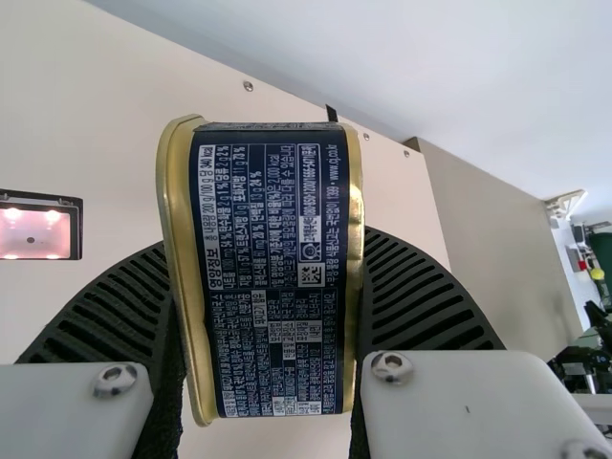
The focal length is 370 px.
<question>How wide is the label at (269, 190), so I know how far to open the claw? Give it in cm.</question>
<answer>3.6 cm.</answer>
